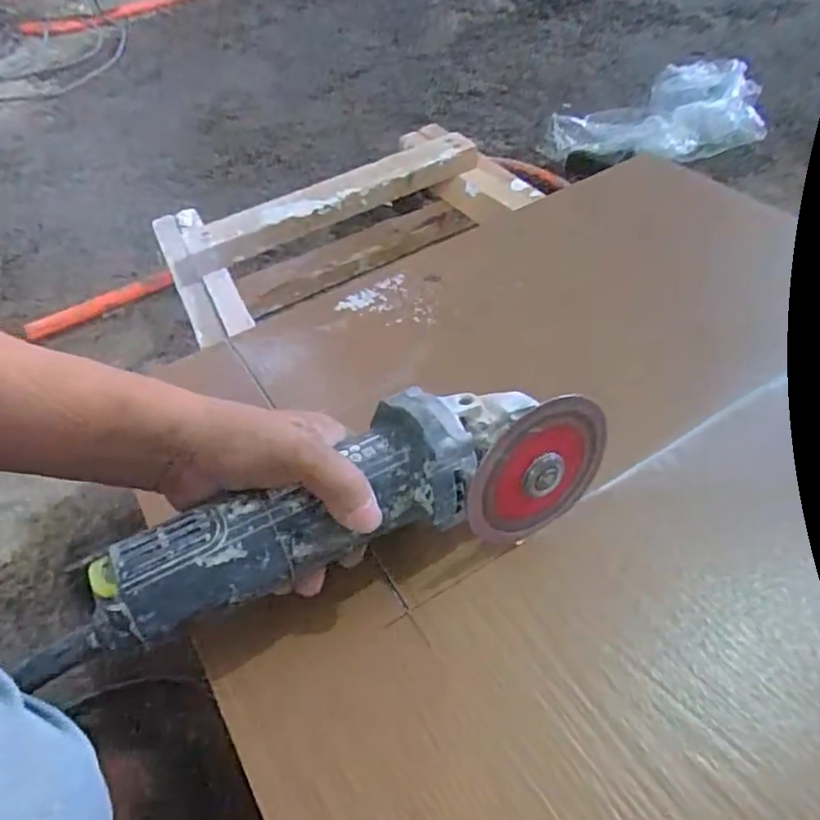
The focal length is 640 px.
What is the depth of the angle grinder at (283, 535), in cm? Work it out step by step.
Opposite edges: (14, 669), (588, 487)
Real span ≈ 32.5 cm
Span in pixels = √((588 - 14)² + (669 - 487)²) = 602 px
Depth = focal length · real span / span in pixels = 640 · 32.5 / 602 = 34.6 cm
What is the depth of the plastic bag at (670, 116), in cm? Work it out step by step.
Opposite edges: (543, 151), (763, 118)
Real span ≈ 31.6 cm
Span in pixels = √((763 - 543)² + (151 - 118)²) = 222 px
Depth = focal length · real span / span in pixels = 640 · 31.6 / 222 = 91.1 cm
